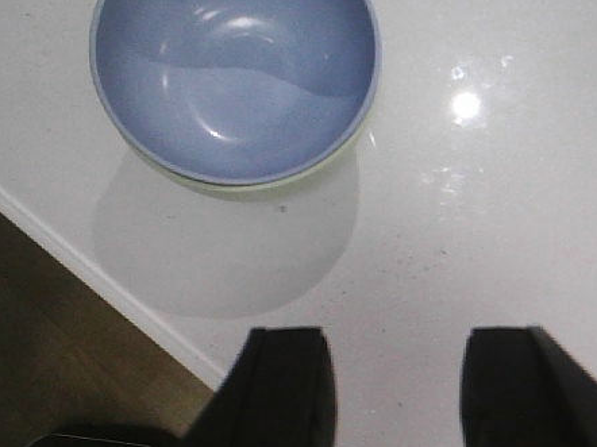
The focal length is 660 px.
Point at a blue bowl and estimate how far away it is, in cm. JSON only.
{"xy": [238, 51], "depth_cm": 37.3}
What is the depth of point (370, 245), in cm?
35.7
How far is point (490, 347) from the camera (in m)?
0.108
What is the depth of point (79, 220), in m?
0.359
